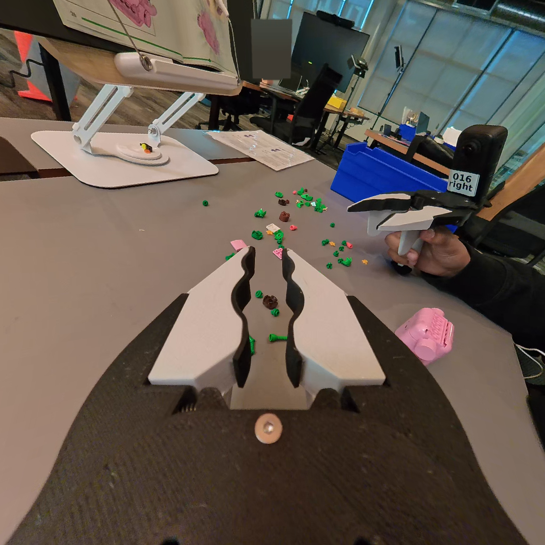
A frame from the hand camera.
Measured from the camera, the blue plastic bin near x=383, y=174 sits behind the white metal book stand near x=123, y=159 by 14.8 centimeters.
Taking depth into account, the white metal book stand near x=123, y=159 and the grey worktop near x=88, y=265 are 22.6 centimeters apart.
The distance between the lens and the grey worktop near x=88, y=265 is 20.4 centimeters.
